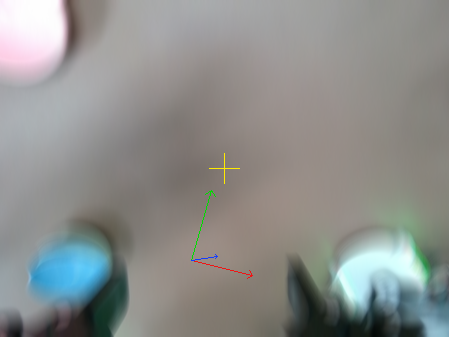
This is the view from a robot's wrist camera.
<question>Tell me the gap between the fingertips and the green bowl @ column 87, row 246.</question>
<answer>0.415m.</answer>
